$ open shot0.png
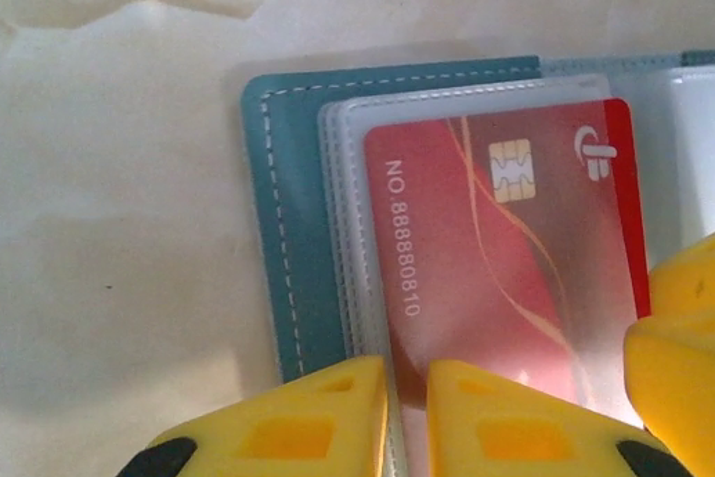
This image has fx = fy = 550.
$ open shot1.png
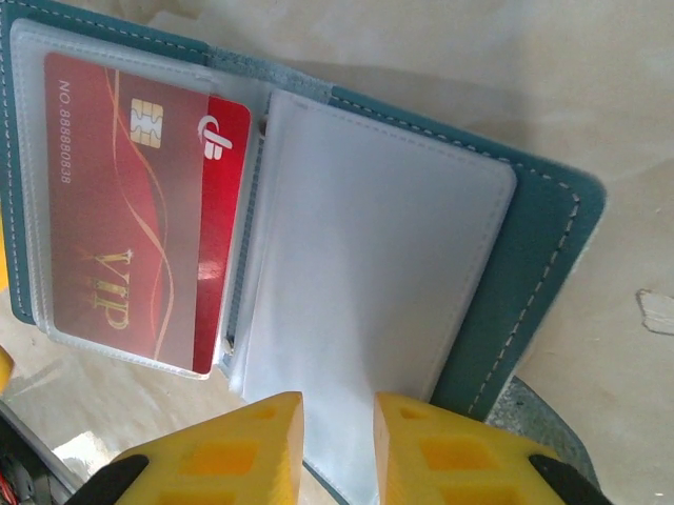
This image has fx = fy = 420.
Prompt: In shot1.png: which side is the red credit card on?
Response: left

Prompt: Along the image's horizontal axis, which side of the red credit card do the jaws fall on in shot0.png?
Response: left

